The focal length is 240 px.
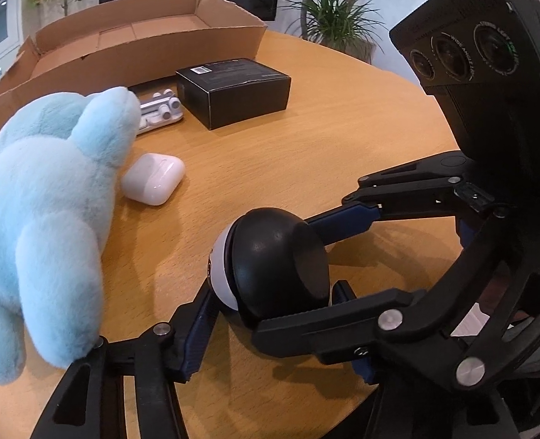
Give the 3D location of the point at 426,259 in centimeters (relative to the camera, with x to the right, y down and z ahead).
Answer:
(11.8, 3.0, 15.1)

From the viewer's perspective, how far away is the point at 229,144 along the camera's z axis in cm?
20.2

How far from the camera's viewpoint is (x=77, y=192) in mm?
72

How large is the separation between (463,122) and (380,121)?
223 mm

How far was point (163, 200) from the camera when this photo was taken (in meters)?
0.14

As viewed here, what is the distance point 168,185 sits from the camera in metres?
0.14

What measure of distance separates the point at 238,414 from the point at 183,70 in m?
0.30

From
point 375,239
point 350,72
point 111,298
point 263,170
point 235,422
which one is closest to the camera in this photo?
point 235,422

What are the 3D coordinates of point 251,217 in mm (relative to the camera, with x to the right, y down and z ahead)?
(-8, -1, 99)

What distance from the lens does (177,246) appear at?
0.14 m

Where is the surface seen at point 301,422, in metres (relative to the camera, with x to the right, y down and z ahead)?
(0.015, 0.099, 0.084)

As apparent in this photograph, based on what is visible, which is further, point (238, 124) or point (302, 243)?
point (238, 124)

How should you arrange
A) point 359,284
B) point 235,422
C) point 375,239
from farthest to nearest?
1. point 375,239
2. point 359,284
3. point 235,422

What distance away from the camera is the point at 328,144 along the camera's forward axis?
222 mm

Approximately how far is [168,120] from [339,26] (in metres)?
1.50

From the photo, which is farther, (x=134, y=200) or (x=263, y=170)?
(x=263, y=170)

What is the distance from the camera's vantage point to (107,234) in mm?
93

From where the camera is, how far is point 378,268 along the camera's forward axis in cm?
14.3

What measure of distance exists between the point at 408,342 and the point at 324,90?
1.197 feet

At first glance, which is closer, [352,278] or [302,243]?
[302,243]

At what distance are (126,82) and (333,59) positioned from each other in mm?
515

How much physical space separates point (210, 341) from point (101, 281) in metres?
0.06

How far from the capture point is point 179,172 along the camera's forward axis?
0.505ft
